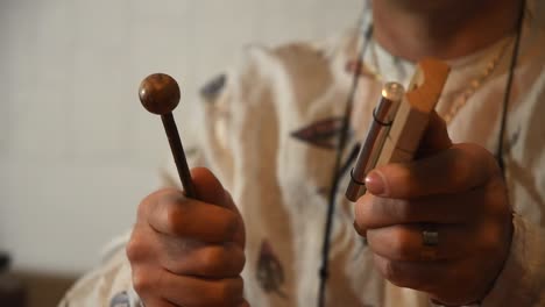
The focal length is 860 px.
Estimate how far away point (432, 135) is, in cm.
55.5
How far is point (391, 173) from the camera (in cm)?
54.1
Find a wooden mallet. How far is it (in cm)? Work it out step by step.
Location: (163, 106)
Opposite edges: (153, 75), (193, 198)
Span in pixels = √((193 − 153)² + (198 − 75)²) = 129 px
True span ≈ 7.9 cm
Distance from the camera = focal length × true span ÷ span in pixels = 860 × 7.9 ÷ 129 = 52.7 cm
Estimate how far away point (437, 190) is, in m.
0.560
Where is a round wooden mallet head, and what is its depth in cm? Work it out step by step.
Location: (158, 93)
Opposite edges: (146, 77), (171, 111)
Span in pixels = √((171 − 146)² + (111 − 77)²) = 42 px
True span ≈ 2.6 cm
Distance from the camera = focal length × true span ÷ span in pixels = 860 × 2.6 ÷ 42 = 53.2 cm
